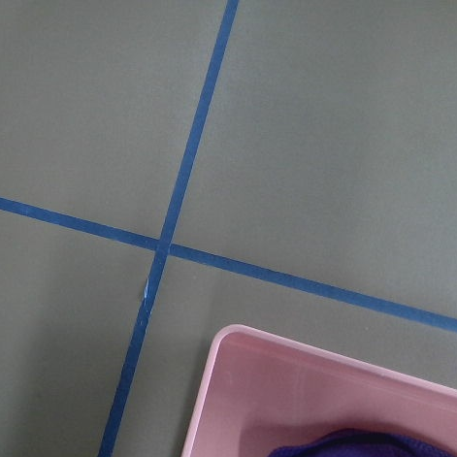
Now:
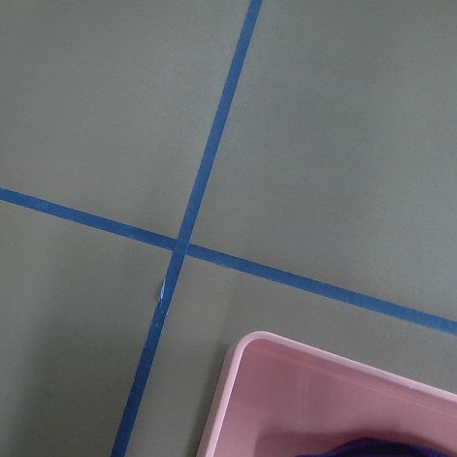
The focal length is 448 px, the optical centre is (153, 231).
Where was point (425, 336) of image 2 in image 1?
[403, 327]
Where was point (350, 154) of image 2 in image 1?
[326, 153]
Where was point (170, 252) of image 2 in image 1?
[153, 252]
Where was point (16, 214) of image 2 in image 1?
[2, 219]
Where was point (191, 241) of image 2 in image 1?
[173, 240]
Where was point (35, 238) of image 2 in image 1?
[20, 242]
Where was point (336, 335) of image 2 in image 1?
[316, 329]
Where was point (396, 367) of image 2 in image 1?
[375, 358]
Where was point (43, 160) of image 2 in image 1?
[26, 166]
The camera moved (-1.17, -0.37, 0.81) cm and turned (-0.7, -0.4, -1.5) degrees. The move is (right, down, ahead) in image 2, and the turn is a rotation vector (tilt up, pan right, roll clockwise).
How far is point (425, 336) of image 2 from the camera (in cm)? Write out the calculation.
In image 1: (403, 327)
Lens distortion: small
With the camera's turn undone = (403, 327) rotated by (0.7, 0.4, 1.5) degrees = (404, 328)
Parallax in x = 404 - 425 = -21 px
Pixels from centre = 404 - 153 = 251 px
Depth = (focal length × move right - pixels from centre × move ahead) / parallax = (448 × (-1.17) - 251 × 0.81) / (-21) = (-524.16 - 203.31) / (-21) = -727.47 / (-21) = 34.6 cm
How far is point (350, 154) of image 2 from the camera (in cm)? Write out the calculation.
In image 1: (326, 153)
Lens distortion: small
With the camera's turn undone = (326, 153) rotated by (0.7, 0.4, 1.5) degrees = (332, 152)
Parallax in x = 332 - 350 = -18 px
Pixels from centre = 332 - 153 = 179 px
Depth = (focal length × move right - pixels from centre × move ahead) / parallax = (448 × (-1.17) - 179 × 0.81) / (-18) = (-524.16 - 144.99) / (-18) = -669.15 / (-18) = 37.2 cm
